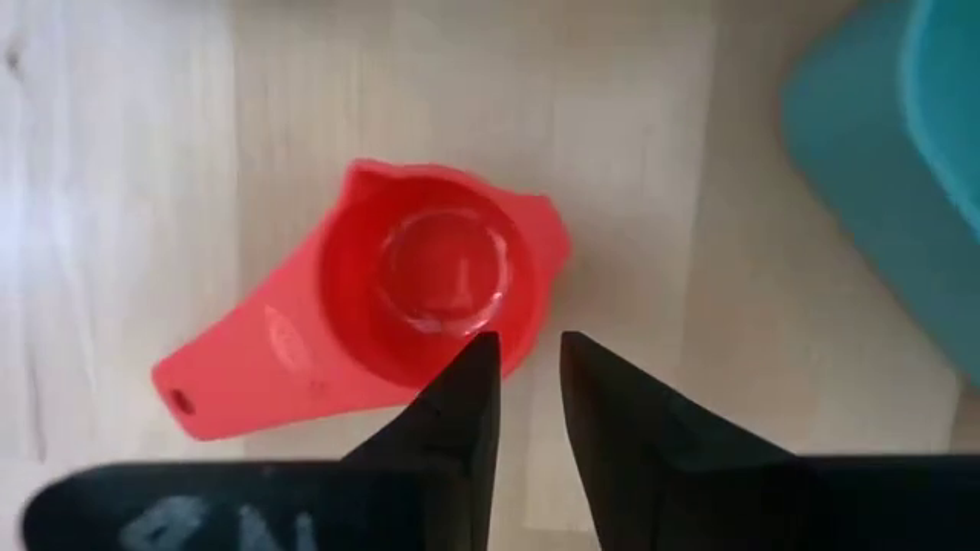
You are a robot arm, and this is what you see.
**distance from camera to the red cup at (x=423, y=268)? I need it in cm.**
About 13.7 cm

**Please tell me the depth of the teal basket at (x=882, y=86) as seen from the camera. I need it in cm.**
About 9.2 cm

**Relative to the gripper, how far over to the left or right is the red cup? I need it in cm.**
Left 2.9 cm

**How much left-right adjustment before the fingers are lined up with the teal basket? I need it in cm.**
Right 6.3 cm

